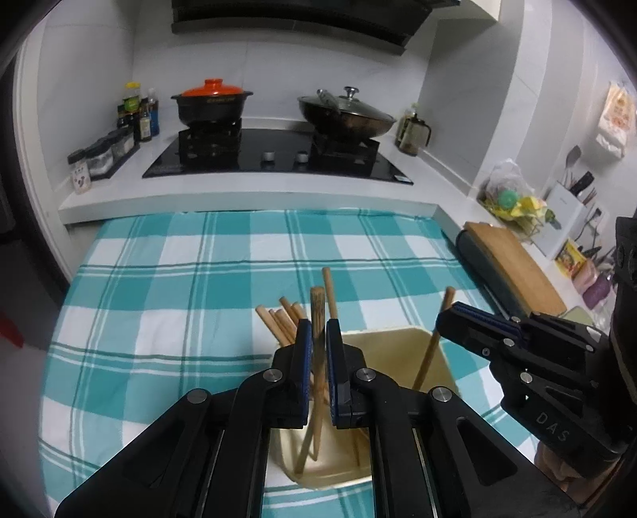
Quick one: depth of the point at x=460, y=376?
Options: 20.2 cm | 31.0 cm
31.0 cm
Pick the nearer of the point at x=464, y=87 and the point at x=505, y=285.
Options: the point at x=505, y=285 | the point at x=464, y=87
the point at x=505, y=285
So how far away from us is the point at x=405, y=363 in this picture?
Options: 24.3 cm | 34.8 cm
24.3 cm
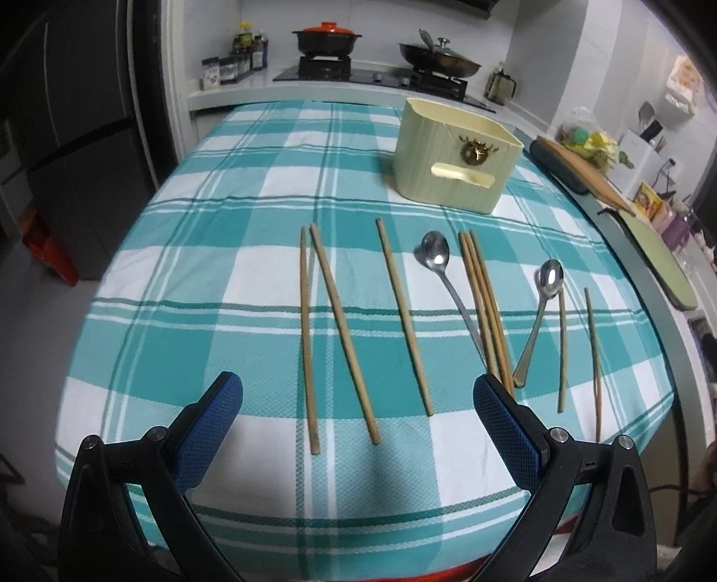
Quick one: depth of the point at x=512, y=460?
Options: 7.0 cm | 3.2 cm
7.0 cm
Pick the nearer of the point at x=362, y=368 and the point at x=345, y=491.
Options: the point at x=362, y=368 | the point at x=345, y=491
the point at x=345, y=491
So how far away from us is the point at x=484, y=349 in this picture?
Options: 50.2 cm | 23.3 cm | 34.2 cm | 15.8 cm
23.3 cm
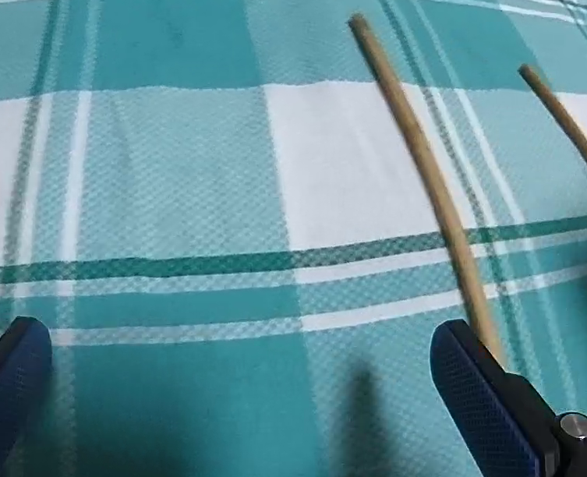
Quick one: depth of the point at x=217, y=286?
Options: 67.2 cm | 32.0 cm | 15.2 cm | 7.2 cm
15.2 cm
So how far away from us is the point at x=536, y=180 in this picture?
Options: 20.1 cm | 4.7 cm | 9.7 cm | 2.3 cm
20.1 cm
